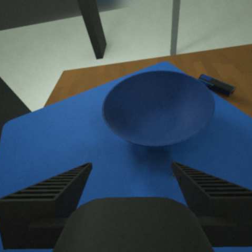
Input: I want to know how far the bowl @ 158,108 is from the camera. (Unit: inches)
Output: 11.6 inches, roughly.
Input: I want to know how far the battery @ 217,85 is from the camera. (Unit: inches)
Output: 11.3 inches, roughly.
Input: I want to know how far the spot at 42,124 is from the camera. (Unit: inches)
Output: 12.9 inches, roughly.
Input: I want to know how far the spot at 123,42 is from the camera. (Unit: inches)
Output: 91.6 inches, roughly.
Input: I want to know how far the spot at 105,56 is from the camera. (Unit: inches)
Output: 82.5 inches, roughly.
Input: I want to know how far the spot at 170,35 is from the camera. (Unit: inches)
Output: 86.6 inches, roughly.
